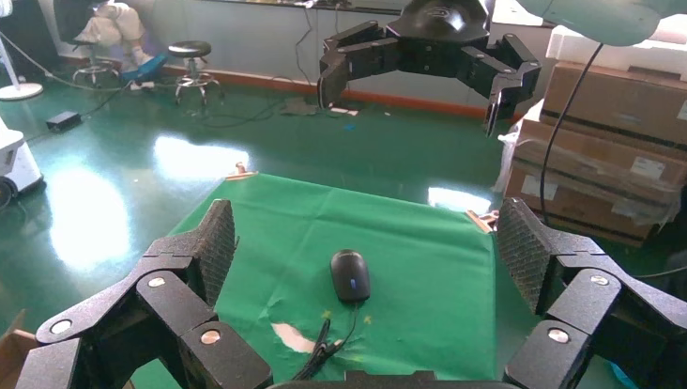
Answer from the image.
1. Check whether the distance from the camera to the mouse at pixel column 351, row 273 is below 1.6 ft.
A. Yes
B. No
B
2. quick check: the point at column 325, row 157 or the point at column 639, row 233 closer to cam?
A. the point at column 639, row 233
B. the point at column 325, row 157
A
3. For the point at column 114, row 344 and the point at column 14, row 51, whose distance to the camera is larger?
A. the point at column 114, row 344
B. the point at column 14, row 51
B
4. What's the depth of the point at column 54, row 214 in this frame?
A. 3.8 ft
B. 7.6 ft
B
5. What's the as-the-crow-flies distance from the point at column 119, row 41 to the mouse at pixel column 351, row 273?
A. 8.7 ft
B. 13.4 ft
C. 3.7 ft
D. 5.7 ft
B
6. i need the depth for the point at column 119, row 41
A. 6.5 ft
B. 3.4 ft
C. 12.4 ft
C
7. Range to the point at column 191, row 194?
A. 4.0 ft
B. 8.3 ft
B
